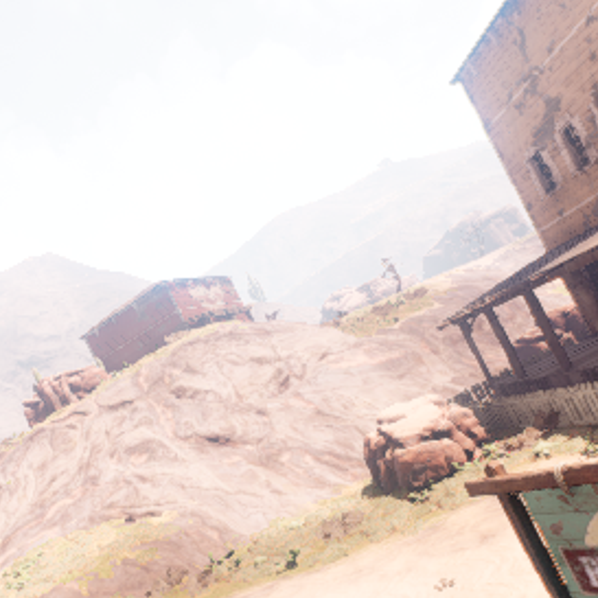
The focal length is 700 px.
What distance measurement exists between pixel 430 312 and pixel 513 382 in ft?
46.9

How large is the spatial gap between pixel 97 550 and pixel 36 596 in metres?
2.62

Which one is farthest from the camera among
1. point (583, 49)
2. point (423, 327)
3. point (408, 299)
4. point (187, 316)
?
point (187, 316)

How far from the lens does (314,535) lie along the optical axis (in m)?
18.2

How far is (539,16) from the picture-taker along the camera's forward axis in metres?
22.4

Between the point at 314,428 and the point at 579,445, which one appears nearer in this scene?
the point at 579,445

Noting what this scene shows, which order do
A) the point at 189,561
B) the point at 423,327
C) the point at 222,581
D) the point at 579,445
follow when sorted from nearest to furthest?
the point at 579,445 → the point at 222,581 → the point at 189,561 → the point at 423,327

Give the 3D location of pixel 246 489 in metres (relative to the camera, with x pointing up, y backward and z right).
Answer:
(-6.75, -23.63, -1.87)

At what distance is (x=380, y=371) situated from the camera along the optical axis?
30698 mm

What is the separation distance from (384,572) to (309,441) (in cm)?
1343

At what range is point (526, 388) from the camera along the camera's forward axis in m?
23.1

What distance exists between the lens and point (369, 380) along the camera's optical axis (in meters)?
29.7

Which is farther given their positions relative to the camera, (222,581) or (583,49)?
(583,49)

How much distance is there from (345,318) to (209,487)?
78.4 feet

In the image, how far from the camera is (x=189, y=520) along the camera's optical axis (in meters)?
21.9

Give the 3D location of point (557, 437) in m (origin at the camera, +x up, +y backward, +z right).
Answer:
(-3.32, -16.67, 5.77)

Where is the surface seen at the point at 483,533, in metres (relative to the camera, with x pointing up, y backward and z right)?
(-4.25, -12.50, 3.22)

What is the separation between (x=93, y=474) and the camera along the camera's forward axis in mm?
25931

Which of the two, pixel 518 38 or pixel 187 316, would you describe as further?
pixel 187 316

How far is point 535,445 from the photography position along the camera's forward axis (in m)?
17.0

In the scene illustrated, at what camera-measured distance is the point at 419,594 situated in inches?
425

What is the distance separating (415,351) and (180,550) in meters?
16.9

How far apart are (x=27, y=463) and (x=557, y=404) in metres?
21.6
